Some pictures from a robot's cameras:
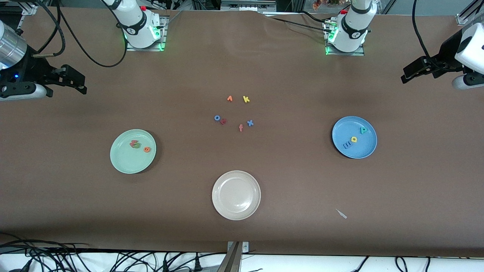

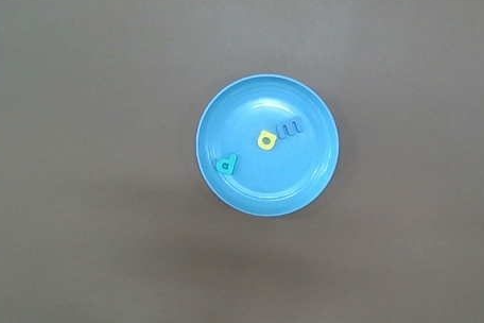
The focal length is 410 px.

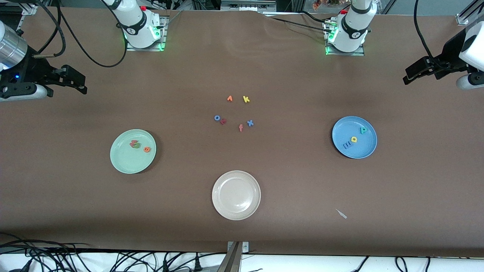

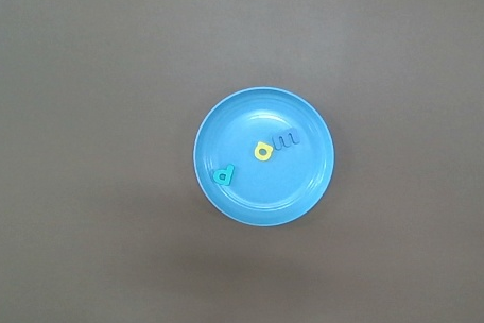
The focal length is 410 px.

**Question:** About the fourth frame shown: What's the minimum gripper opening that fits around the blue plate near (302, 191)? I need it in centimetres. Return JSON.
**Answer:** {"value_cm": 19.9}

